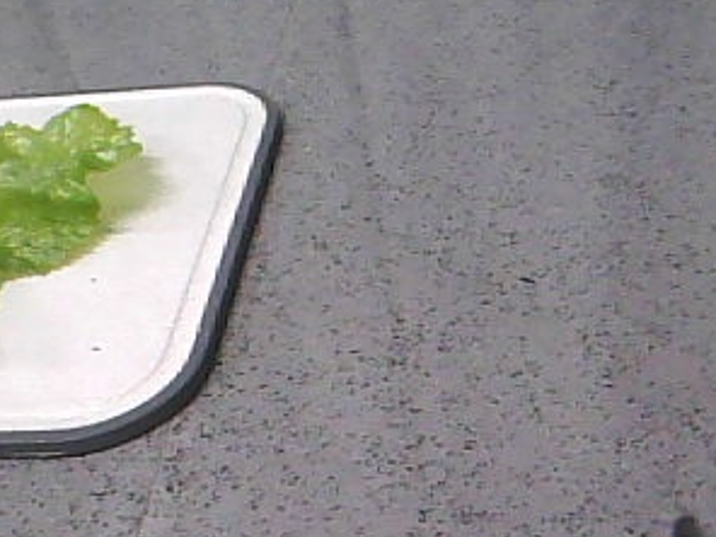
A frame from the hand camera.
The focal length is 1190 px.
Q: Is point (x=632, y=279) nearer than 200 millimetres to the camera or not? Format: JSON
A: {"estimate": false}
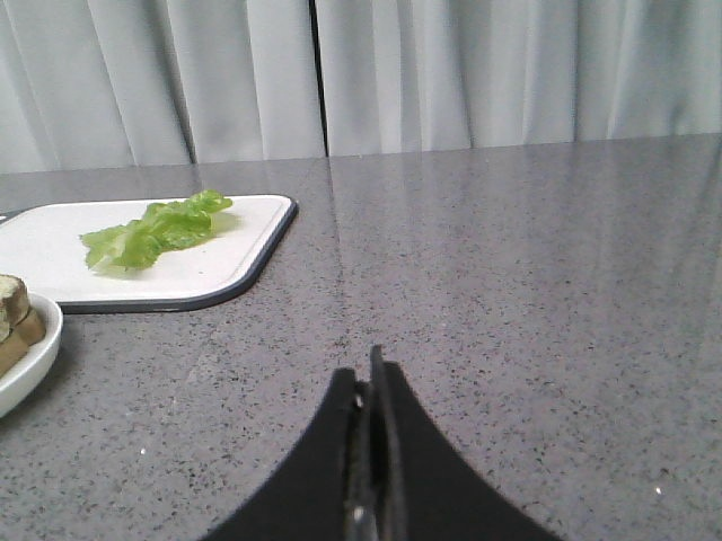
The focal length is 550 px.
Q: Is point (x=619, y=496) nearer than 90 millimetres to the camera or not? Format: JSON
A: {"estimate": false}
